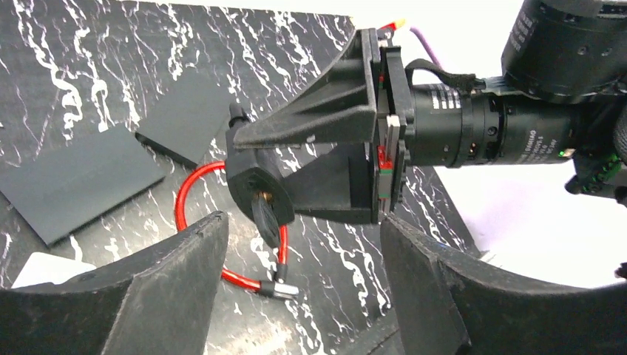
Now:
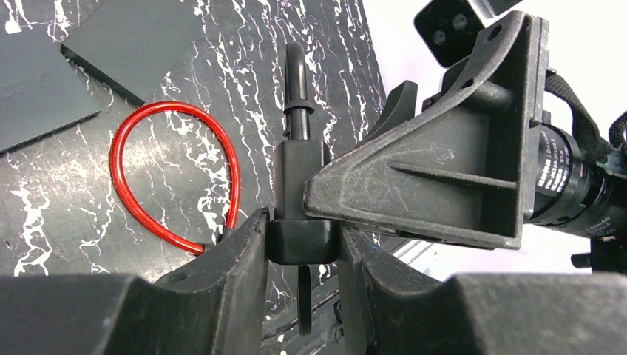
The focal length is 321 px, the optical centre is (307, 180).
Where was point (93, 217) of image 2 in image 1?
hidden
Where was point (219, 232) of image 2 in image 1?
[274, 269]
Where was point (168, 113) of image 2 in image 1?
[217, 172]
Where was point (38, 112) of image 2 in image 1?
[121, 183]
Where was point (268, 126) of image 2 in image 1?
hidden
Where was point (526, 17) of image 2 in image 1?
moved
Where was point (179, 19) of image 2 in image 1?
[218, 98]
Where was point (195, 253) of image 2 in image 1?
[254, 289]
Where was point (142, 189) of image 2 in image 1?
hidden
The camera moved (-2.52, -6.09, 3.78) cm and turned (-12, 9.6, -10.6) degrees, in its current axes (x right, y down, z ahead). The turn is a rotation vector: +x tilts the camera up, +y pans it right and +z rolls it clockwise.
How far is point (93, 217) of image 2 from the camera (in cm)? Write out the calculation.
In image 1: hidden, so can't triangulate
Estimated depth ≈ 36.8 cm
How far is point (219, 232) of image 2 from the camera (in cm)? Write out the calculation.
In image 1: (274, 269)
Lens distortion: small
Without the rotation = (274, 269) rotated by (12, -9.6, 10.6) degrees = (210, 189)
Parallax in y = 189 − 232 = -43 px
Pixels from centre = 189 − 180 = 9 px
Depth = (focal length × move down − pixels from centre × move ahead) ÷ parallax = (321 × (-6.09) − 9 × 3.78) ÷ (-43) = (-1954.89 − 34.02) ÷ (-43) = -1988.91 ÷ (-43) = 46.3 cm
